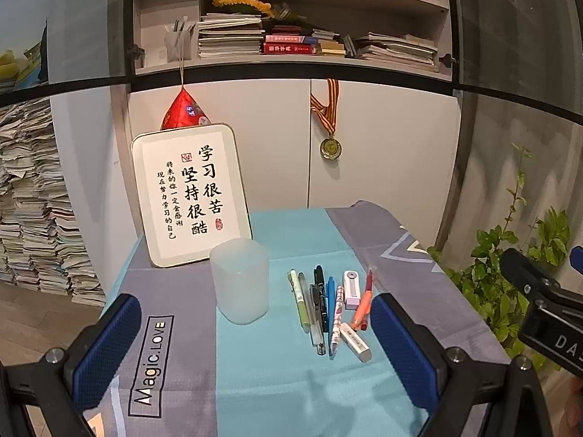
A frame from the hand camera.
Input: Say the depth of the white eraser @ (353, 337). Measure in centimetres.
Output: Maybe 31.8 centimetres.
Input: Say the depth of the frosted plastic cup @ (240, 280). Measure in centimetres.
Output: Maybe 32.2 centimetres.
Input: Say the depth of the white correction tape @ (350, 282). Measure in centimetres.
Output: Maybe 40.6 centimetres.
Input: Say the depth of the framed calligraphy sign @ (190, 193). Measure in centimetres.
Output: Maybe 48.2 centimetres.
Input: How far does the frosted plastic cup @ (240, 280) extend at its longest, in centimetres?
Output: Maybe 12.0 centimetres.
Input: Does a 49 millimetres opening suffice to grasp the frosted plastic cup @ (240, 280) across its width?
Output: no
